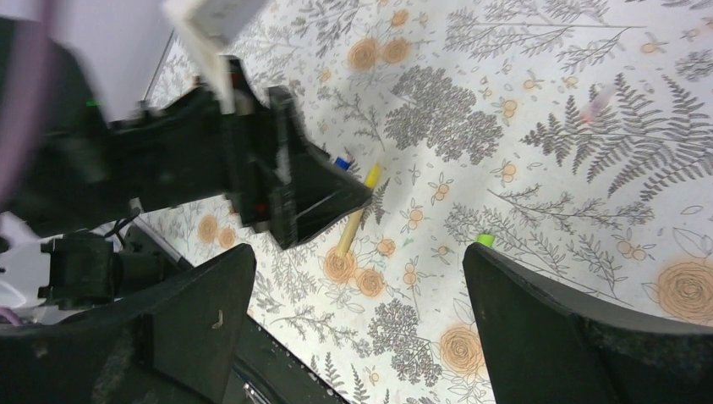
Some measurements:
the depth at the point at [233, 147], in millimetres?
209 millimetres.
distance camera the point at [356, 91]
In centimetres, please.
41.6 centimetres.
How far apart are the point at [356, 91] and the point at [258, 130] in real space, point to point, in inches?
9.0 inches.
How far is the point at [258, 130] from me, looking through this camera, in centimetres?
21.0 centimetres.
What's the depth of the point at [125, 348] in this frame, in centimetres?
6.9 centimetres.
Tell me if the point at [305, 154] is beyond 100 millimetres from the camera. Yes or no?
Yes.
